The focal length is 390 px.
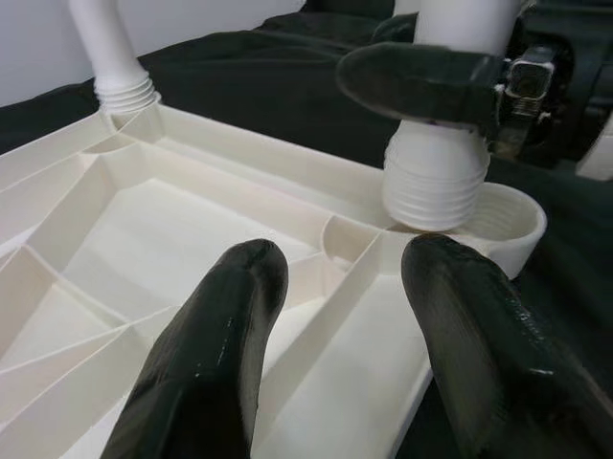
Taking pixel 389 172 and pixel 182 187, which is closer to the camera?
pixel 389 172

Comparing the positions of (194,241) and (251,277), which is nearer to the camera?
(251,277)

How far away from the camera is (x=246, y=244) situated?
0.311 feet

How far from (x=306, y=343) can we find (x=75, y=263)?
172 millimetres

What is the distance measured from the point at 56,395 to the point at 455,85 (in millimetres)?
184

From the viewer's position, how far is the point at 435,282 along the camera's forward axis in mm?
81

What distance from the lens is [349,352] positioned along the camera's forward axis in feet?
0.550

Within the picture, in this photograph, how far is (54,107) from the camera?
1.408 ft

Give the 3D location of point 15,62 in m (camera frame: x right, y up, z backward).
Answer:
(-0.331, 0.188, -0.430)

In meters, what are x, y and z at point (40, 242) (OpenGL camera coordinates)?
(-0.165, -0.009, -0.235)

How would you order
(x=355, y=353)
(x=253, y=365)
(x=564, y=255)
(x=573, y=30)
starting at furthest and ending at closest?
(x=564, y=255) → (x=355, y=353) → (x=573, y=30) → (x=253, y=365)

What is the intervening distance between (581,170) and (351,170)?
0.122 meters

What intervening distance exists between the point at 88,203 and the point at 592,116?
11.51 inches

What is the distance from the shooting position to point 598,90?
4.49 inches

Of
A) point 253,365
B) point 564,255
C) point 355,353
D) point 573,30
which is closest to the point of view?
point 253,365

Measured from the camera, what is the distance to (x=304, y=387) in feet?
0.518

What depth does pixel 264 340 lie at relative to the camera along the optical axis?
0.273 feet

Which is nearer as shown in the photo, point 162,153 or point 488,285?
point 488,285

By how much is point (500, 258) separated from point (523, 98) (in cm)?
8.4

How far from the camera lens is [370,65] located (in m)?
0.135

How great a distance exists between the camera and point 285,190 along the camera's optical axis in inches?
10.47

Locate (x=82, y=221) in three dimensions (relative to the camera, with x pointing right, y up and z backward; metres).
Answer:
(-0.157, 0.005, -0.266)

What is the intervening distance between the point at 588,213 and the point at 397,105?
0.200m
